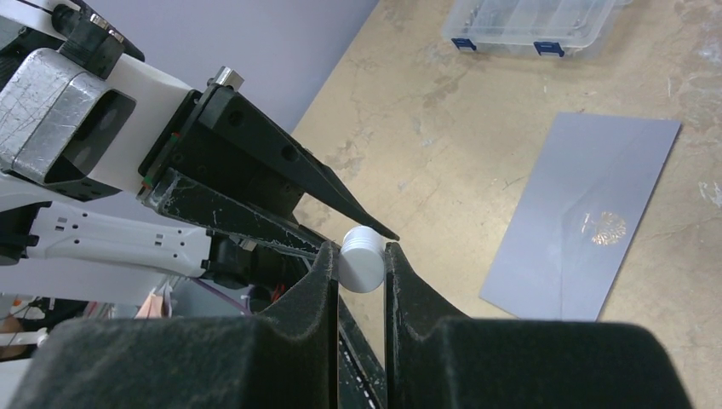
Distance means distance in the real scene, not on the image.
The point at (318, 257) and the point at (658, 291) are 30.8 centimetres apart.
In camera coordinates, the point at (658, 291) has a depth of 30.1 centimetres.
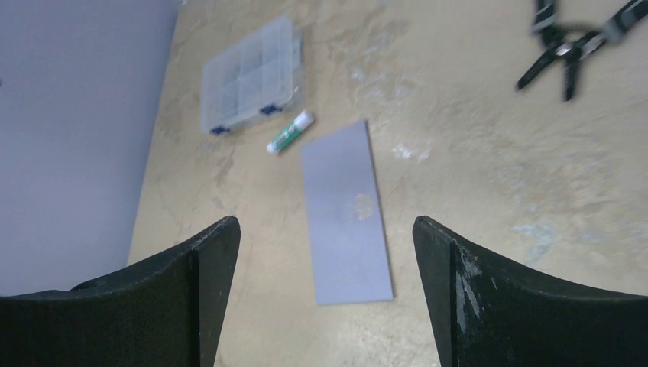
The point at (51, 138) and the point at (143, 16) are 33.8 centimetres apart.
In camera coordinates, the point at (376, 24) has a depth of 43.9 centimetres.
